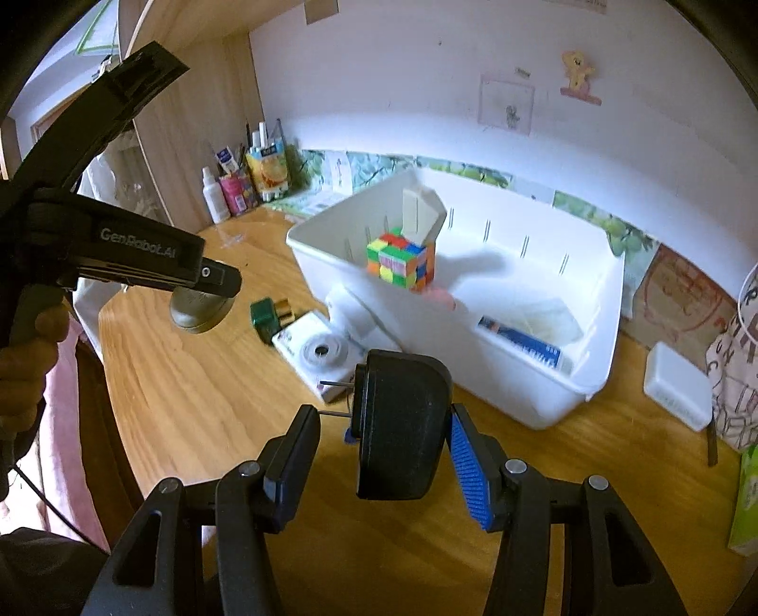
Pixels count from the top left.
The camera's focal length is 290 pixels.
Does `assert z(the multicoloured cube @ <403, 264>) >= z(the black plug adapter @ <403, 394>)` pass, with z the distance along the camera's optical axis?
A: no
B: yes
B

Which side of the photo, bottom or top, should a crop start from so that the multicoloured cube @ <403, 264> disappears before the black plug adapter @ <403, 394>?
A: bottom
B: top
B

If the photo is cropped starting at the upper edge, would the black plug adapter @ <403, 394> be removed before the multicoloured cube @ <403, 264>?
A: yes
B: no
B

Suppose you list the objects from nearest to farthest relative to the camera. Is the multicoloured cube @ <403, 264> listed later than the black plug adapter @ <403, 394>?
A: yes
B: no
A

